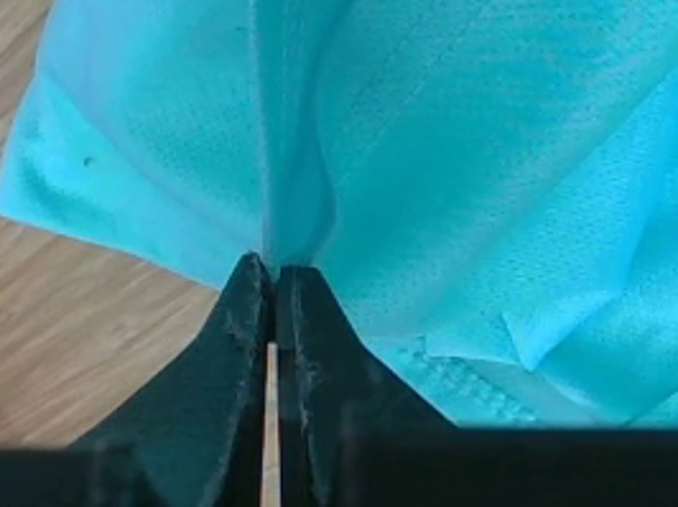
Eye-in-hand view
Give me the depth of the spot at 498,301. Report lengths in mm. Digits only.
191
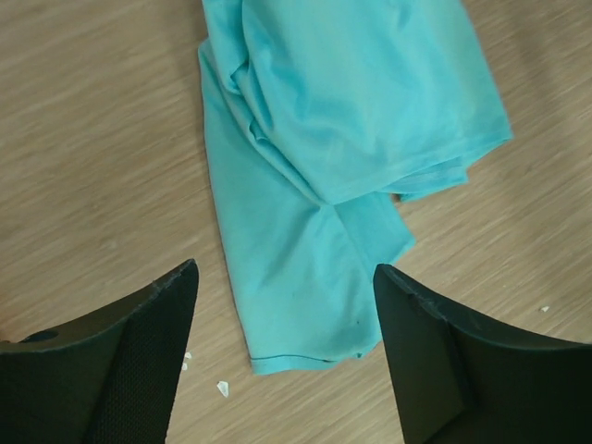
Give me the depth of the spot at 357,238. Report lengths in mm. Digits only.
317
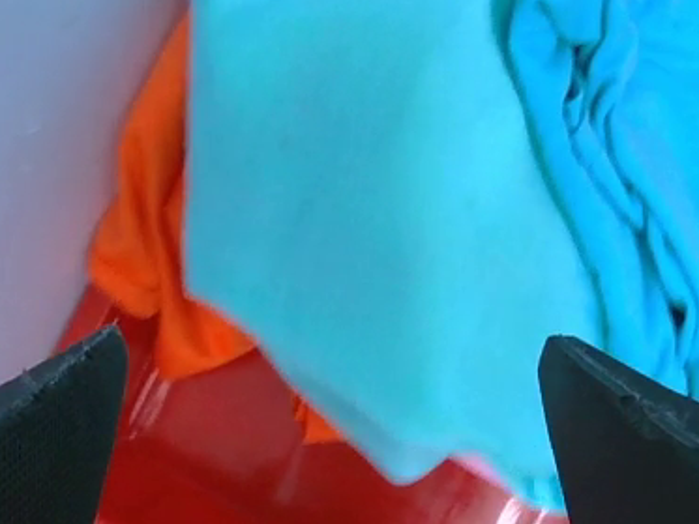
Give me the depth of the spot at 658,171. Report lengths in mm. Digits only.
262
